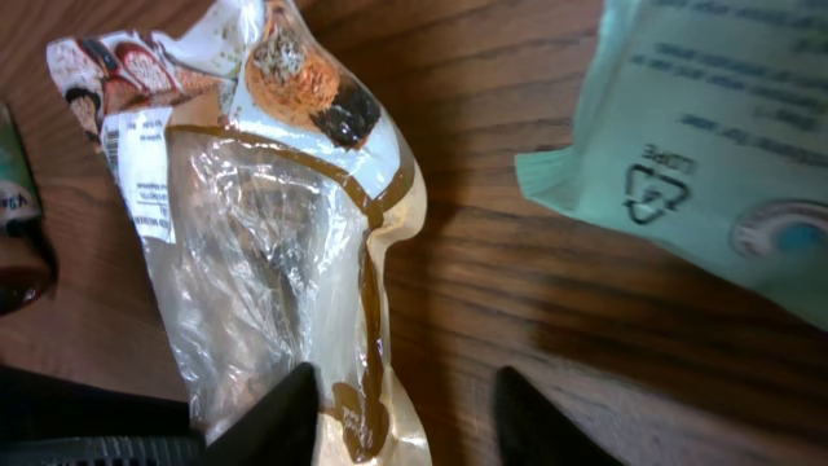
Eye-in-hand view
1. In the wrist view, how should the gripper be shifted to sit in line with the teal packet at <691, 168>? Answer in metres. Tell me briefly.
Move 0.038 meters to the right and 0.055 meters up.
